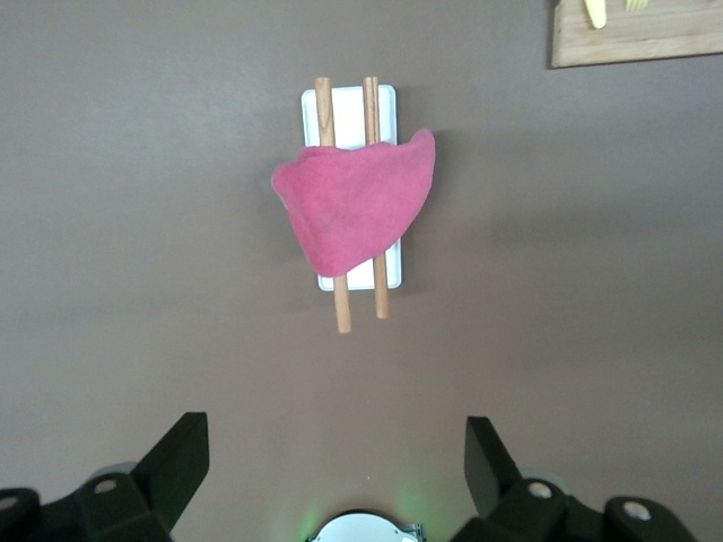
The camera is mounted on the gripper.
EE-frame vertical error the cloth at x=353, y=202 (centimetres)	10.8 up
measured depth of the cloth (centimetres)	40.6
